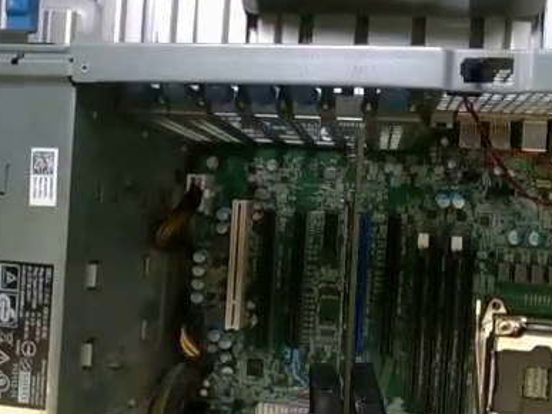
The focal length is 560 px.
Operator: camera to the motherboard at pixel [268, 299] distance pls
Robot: 372 millimeters
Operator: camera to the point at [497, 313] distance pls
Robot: 348 millimeters
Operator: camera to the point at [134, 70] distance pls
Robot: 239 millimeters
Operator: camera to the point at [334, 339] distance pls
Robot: 369 millimeters
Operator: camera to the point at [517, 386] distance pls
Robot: 344 millimeters
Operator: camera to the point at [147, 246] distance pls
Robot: 333 millimeters
